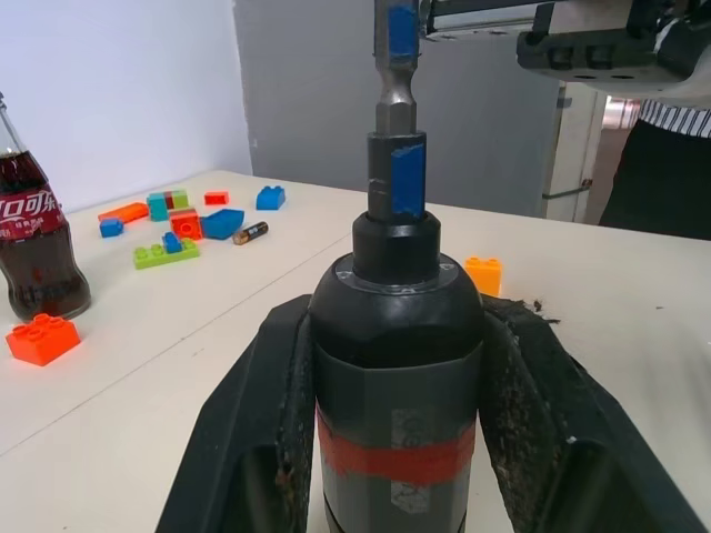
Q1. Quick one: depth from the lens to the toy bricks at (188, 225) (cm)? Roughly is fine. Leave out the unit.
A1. 53

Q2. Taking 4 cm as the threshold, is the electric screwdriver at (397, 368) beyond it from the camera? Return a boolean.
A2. true

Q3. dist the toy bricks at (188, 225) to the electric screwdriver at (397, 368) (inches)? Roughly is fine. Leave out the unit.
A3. 20

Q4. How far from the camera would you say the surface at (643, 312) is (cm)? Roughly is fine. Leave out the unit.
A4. 35

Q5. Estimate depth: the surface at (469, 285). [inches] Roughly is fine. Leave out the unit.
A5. 3

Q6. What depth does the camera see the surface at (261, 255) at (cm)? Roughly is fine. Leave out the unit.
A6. 48

